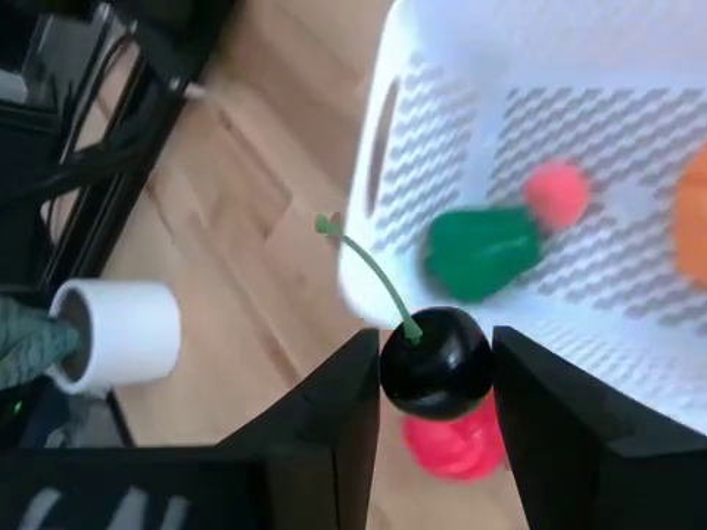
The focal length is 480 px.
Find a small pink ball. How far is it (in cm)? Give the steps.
Location: (556, 190)
Opposite edges: (543, 165), (573, 224)
Size in pixels = √((573 − 543)² + (224 − 165)²) = 66 px
Physical size ≈ 3.2 cm
Depth = focal length × physical size ÷ size in pixels = 480 × 3.2 ÷ 66 = 23.3 cm
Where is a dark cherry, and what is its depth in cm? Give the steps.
Location: (435, 362)
Opposite edges: (437, 306), (437, 420)
Size in pixels = 420 − 306 = 114 px
Physical size ≈ 2.5 cm
Depth = focal length × physical size ÷ size in pixels = 480 × 2.5 ÷ 114 = 10.5 cm
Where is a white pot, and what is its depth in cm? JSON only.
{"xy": [120, 333], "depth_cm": 38.8}
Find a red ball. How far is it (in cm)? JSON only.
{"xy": [449, 446], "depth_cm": 23.2}
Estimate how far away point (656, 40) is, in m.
0.203
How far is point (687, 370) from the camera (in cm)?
20.8
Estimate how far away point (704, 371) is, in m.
0.206
